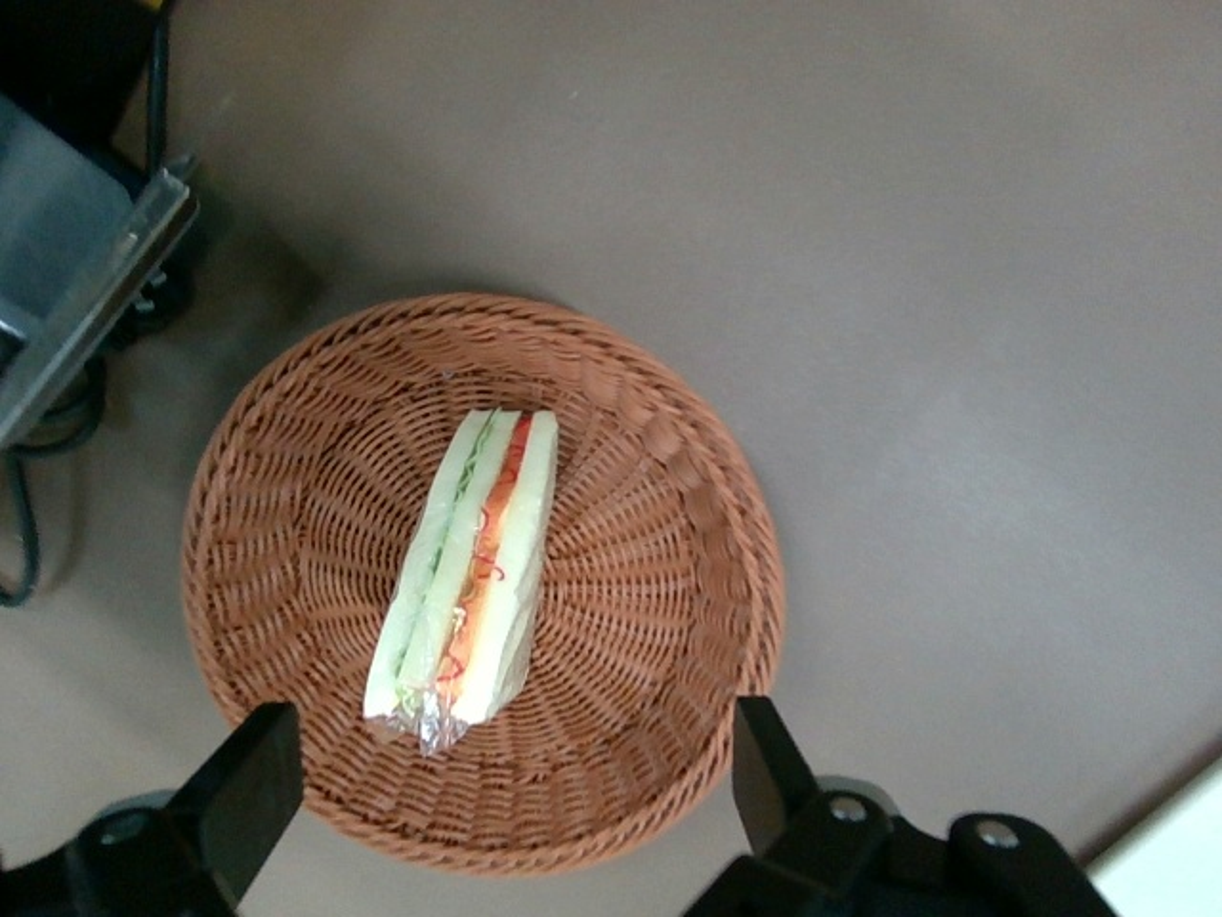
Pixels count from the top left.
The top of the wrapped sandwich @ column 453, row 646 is 132 mm above the table.
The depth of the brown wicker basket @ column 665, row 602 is 388 mm.
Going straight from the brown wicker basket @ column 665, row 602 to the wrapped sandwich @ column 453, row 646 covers 133 mm.
